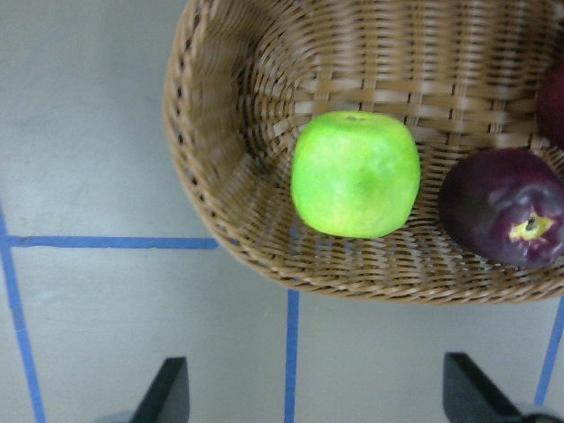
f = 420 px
1. What is the distance between the camera and the spot at (x=159, y=17)? A rough figure will do. Don't use digits.
twenty-nine centimetres
2. Looking at this photo, what's the depth of the spot at (x=61, y=199)? A rough figure will do. Don't use digits.
thirty-three centimetres
3. Check whether the distance from the camera to the spot at (x=340, y=96) is below 40 centimetres.
yep
4. How far do you reckon the spot at (x=159, y=17) is from the spot at (x=78, y=99)? A rough figure will do. Don't use digits.
eight centimetres
5. Along the viewing direction, how far away is the spot at (x=492, y=120)? A rough figure will do. Don't use digits.
thirty-one centimetres
